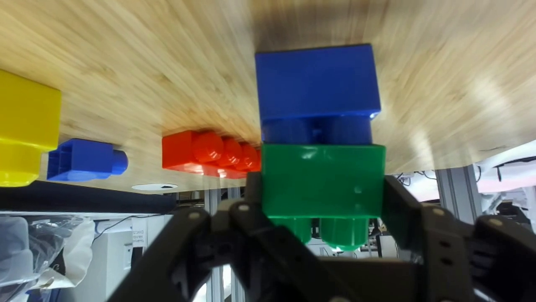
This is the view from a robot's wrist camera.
Input: Before I do anything, I need to know how wide the green block at (323, 178) is. (in centimeters)
Output: ~4 cm.
Input: Tell me the distance from the viewpoint to the green block at (323, 178). (in centimeters)
Output: ~15 cm.
Input: Measure the green block at (323, 178) for me, longest side. (in centimeters)
Output: ~6 cm.
Input: The blue block at (84, 160) is how far from the green block at (323, 178)? (in centimeters)
Output: ~25 cm.
Input: How far does the camera sit from the red block at (199, 153)? (in centimeters)
Output: ~28 cm.
